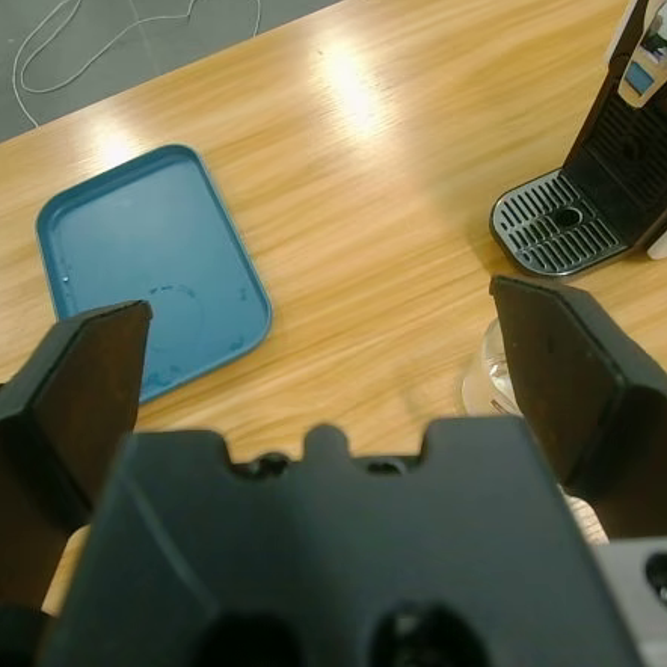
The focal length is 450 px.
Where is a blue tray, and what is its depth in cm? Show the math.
Pixel: (145, 230)
Edge pixels: (60, 318), (235, 233)
Size in pixels = √((235 - 60)² + (318 - 233)²) = 195 px
Actual size ≈ 17.0 cm
Distance from the camera = focal length · actual size / size in pixels = 450 · 17.0 / 195 = 39.2 cm
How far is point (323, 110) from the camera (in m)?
0.446
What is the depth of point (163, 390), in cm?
35.1
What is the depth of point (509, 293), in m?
0.113
